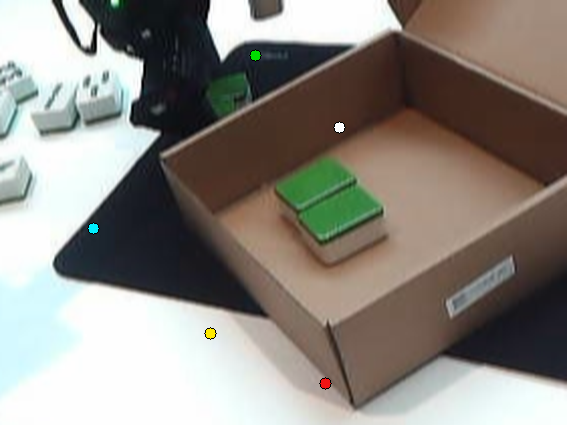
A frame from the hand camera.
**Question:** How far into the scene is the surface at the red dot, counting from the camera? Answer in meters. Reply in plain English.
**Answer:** About 0.483 m from the camera.

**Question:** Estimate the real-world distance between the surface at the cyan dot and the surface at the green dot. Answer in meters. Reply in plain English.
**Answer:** The distance is about 0.221 m.

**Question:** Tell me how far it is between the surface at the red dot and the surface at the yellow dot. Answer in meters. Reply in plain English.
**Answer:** Close to 0.082 m.

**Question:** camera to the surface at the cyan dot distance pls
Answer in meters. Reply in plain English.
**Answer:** The surface at the cyan dot sits about 0.634 m away.

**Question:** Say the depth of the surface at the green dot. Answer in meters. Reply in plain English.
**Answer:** 0.763 m, roughly.

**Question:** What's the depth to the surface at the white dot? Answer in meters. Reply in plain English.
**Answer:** About 0.630 m.

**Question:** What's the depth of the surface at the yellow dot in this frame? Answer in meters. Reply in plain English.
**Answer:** I'd say 0.531 m.

